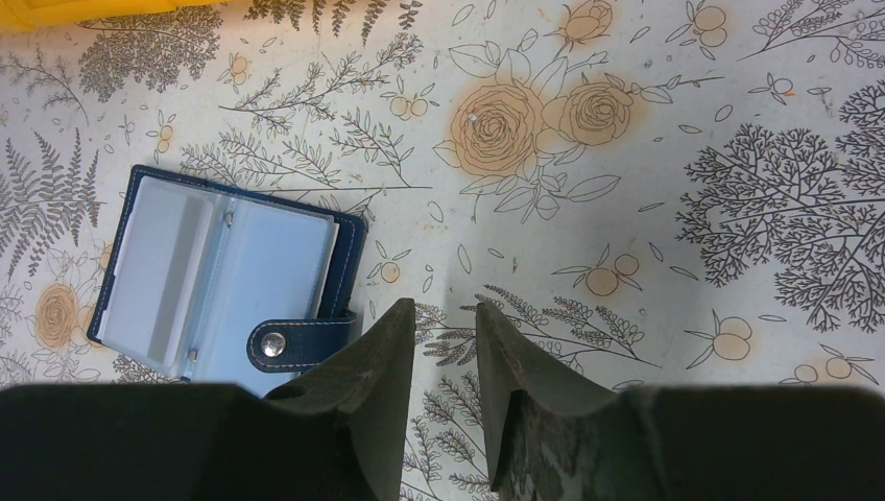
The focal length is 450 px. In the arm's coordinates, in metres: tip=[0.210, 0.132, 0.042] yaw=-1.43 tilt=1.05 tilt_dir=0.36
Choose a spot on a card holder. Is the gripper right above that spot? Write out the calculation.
Card holder: pixel (192, 292)
Going straight down, the gripper lands at: (479, 311)
Gap right in the image ~ -0.145 m
Gap up in the image ~ 0.010 m
Image right, in the arm's axes = (cos(yaw), sin(yaw)) = (cos(-1.43), sin(-1.43)) = (0.140, -0.990)
Image up, in the arm's axes = (-sin(yaw), cos(yaw)) = (0.990, 0.140)
Move = gap right * image right + gap up * image up = -0.145 * (0.140, -0.990) + 0.010 * (0.990, 0.140) = (-0.010, 0.145) m
Goal = tip + move = (0.210, 0.132) + (-0.010, 0.145) = (0.200, 0.277) m
Length of the move = sqrt((-0.010)**2 + 0.145**2) = 0.145 m
Lined up (within 0.02 m)? 0.145 >= 0.02, so no
